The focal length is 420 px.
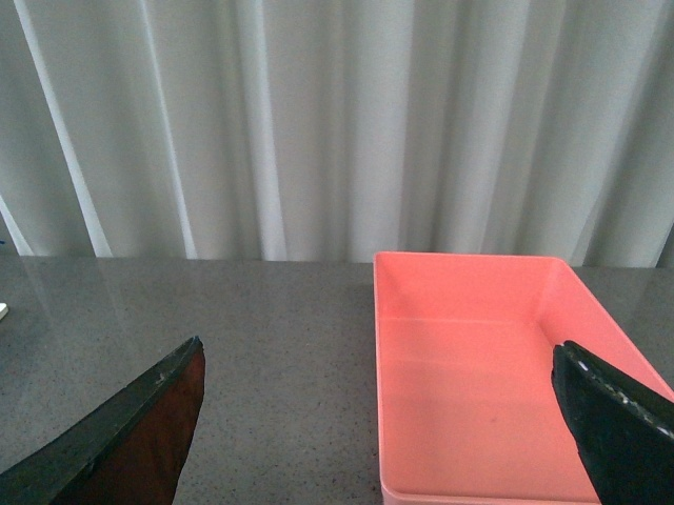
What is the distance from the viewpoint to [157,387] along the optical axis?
0.259ft

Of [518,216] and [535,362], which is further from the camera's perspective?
[518,216]

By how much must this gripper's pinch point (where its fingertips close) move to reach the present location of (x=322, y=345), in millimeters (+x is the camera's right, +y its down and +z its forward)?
(-26, 90, 435)

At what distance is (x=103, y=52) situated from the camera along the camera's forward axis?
0.593m

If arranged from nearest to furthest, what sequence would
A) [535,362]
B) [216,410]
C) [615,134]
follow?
[216,410] < [535,362] < [615,134]

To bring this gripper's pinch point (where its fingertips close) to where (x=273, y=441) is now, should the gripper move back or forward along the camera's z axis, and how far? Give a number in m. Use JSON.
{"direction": "forward", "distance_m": 0.311}

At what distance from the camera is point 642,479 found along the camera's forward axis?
74mm

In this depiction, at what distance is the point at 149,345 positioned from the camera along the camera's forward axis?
0.539 m

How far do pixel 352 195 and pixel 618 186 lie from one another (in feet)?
1.379

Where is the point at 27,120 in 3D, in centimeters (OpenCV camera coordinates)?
(-48.4, -21.5, 64.9)

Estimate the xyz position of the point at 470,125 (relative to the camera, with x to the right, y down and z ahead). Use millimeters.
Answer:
(195, -194, 613)

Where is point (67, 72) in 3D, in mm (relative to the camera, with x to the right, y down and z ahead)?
(-380, -263, 586)

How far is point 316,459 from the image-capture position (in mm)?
395

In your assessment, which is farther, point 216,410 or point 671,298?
point 671,298

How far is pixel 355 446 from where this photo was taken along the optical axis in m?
0.405

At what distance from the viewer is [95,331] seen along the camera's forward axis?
0.564 meters

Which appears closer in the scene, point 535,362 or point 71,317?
point 535,362

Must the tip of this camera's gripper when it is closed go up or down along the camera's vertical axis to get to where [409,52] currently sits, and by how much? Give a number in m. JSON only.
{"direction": "up", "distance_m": 0.296}

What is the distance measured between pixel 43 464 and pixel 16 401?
52.2 cm

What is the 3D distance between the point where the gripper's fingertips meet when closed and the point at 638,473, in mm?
55

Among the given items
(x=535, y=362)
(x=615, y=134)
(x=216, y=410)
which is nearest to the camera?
(x=216, y=410)

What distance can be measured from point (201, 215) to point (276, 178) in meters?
0.152

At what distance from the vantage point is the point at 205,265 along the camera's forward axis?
721mm

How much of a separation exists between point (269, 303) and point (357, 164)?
0.824ft

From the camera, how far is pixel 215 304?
618 millimetres

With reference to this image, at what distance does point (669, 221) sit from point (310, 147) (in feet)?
1.878

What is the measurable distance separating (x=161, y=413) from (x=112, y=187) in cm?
71.1
